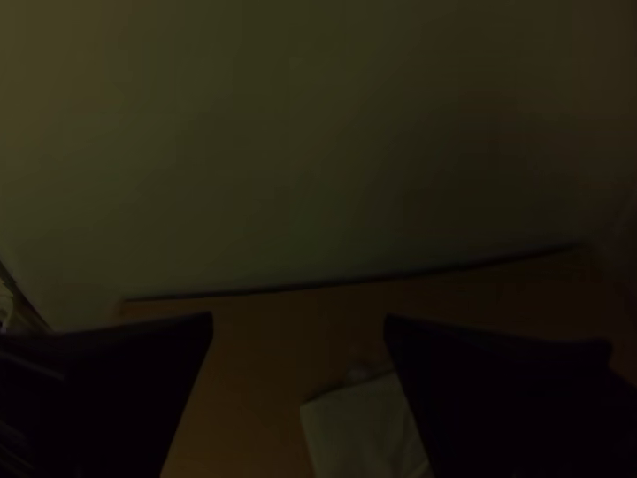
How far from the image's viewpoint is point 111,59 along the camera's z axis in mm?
247

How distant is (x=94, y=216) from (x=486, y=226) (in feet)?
2.320

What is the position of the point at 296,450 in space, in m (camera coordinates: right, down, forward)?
(-0.026, 0.302, 0.362)

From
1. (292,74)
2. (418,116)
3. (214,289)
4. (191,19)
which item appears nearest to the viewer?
(191,19)

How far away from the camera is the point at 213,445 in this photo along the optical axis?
0.358m

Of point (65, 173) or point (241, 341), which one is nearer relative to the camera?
point (65, 173)

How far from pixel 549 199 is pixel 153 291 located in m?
0.853

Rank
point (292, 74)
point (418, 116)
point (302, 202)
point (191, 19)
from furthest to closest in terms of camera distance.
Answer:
point (302, 202)
point (418, 116)
point (292, 74)
point (191, 19)

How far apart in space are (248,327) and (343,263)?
8.11 inches

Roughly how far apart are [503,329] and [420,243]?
0.806 ft

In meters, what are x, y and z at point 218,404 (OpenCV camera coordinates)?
(-0.153, 0.258, 0.408)

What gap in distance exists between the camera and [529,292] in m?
0.559

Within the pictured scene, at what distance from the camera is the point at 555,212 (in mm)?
556

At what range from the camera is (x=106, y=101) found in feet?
0.920

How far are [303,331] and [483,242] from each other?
41.1cm

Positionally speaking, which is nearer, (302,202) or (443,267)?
(302,202)

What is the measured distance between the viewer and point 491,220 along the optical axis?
53.8 centimetres

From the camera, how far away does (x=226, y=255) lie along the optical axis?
497 millimetres

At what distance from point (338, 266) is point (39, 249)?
0.593 m

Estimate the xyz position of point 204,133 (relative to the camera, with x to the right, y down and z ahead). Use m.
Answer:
(-0.138, -0.131, 0.343)

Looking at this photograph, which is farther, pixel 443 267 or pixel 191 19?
pixel 443 267

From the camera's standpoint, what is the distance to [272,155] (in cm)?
38.3

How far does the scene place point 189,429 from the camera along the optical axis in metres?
0.371
